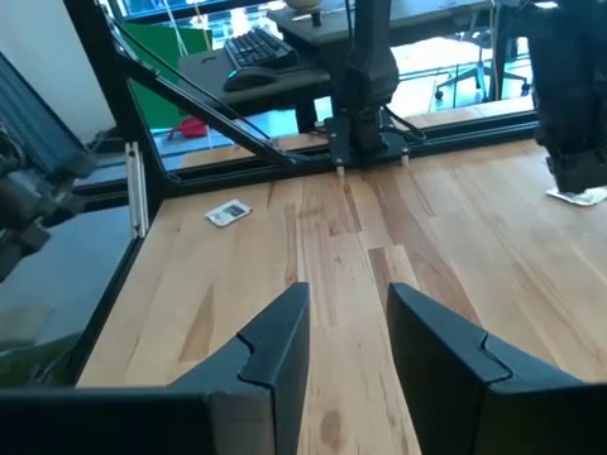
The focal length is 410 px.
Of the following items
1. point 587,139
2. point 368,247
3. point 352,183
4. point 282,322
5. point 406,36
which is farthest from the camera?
point 406,36

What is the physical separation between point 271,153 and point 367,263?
27.9 centimetres

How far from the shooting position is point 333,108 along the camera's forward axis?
0.680 meters

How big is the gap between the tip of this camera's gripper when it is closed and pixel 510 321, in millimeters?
334

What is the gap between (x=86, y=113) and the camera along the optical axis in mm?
3188

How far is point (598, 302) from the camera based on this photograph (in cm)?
37.9

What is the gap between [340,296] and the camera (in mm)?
448

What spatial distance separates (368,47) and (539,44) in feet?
0.835

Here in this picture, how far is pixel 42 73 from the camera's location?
9.793 feet

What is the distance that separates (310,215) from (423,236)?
0.538 feet

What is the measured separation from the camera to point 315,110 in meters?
0.970

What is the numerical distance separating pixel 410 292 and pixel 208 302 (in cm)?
40.7

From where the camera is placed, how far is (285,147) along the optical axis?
2.567 feet

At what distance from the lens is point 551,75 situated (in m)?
0.372

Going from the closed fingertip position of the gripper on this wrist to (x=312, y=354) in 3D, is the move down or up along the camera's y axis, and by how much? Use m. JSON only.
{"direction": "down", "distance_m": 0.103}

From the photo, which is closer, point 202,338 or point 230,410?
point 230,410

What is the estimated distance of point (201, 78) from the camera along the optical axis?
3.494ft

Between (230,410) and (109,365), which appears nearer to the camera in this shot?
(230,410)

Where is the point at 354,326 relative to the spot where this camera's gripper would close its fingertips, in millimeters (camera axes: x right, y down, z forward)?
(38, 81, 301)

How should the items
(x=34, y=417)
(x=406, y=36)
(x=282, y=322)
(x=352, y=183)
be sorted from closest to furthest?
(x=34, y=417) → (x=282, y=322) → (x=352, y=183) → (x=406, y=36)

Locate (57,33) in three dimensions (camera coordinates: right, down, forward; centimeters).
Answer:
(-172.1, -135.9, 289.8)

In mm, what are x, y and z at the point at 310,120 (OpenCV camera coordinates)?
(18, -254, 975)

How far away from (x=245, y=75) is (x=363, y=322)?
0.709 metres

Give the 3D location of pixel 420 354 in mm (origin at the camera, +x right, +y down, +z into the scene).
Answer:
(23, 25, 80)

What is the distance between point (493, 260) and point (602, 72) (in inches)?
8.17

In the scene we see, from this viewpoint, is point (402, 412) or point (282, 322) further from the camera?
point (402, 412)

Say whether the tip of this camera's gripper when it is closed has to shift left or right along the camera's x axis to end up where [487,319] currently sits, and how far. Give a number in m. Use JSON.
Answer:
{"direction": "right", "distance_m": 0.163}
